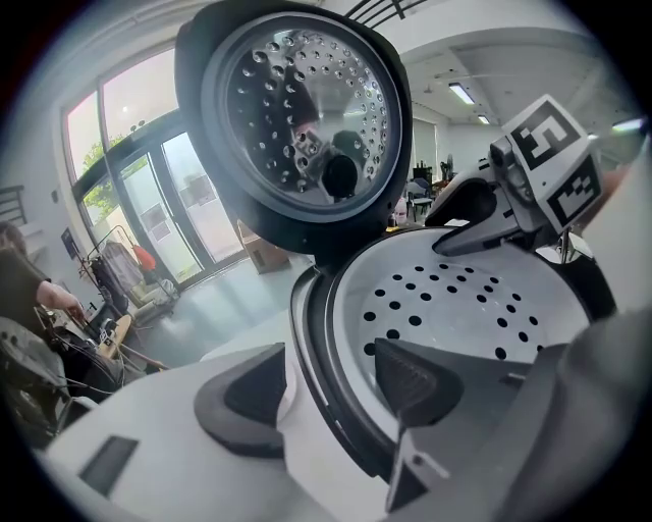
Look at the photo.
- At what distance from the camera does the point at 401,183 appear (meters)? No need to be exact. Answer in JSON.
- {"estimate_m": 0.2}
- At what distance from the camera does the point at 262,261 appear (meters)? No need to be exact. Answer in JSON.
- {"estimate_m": 2.0}
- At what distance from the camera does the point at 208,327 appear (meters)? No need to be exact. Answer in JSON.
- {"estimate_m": 1.5}
